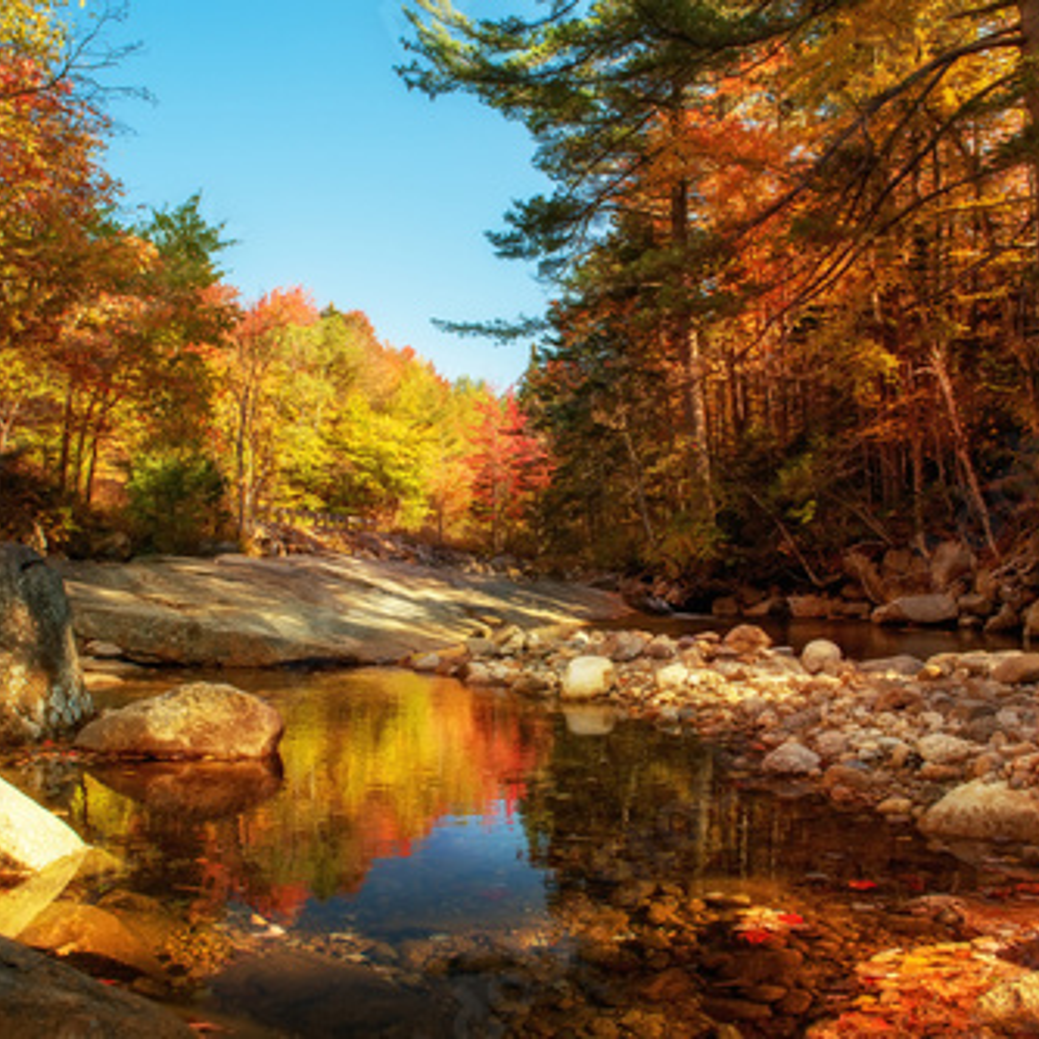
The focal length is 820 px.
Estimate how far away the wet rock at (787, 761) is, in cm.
494.9
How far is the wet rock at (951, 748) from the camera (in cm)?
473.4
